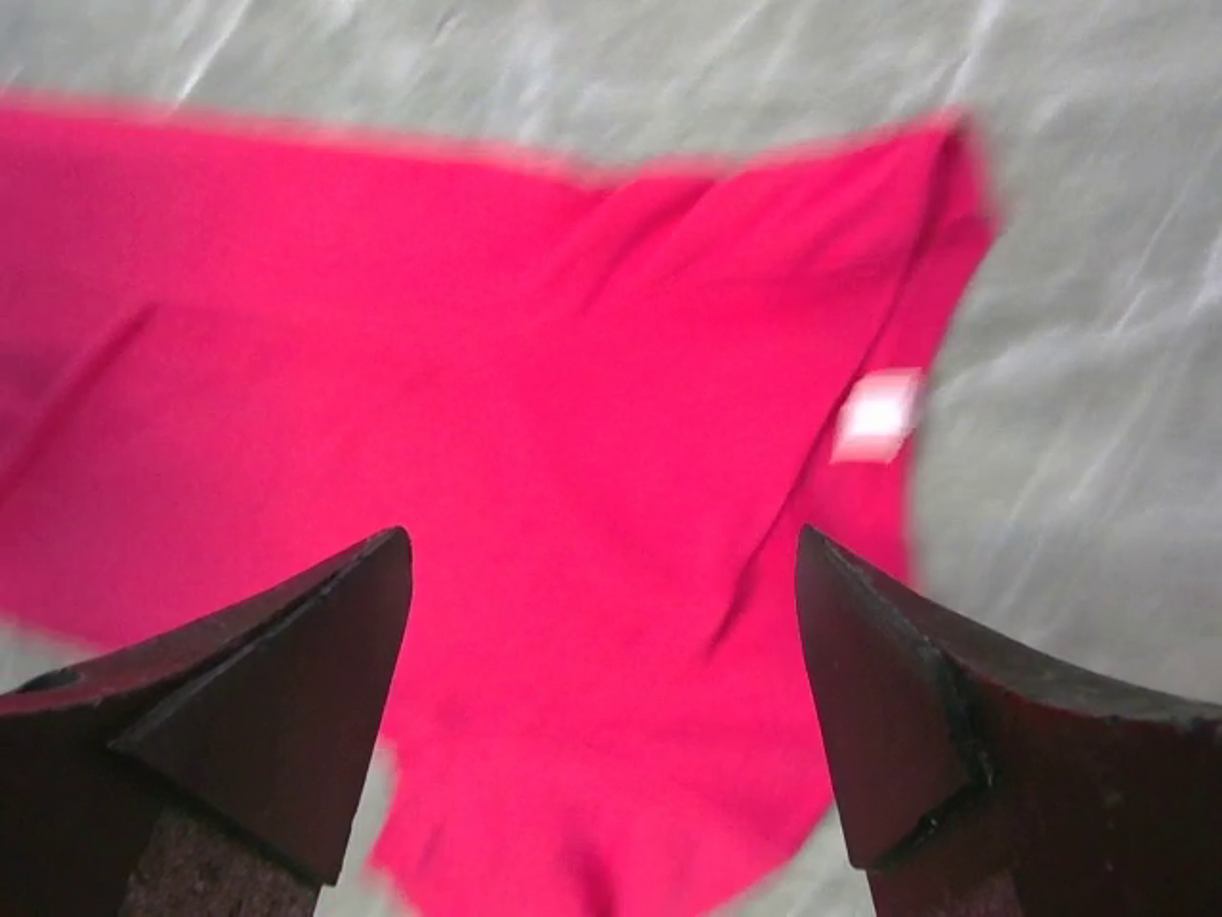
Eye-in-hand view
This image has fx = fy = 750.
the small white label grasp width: 3 centimeters
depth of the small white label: 32 centimeters
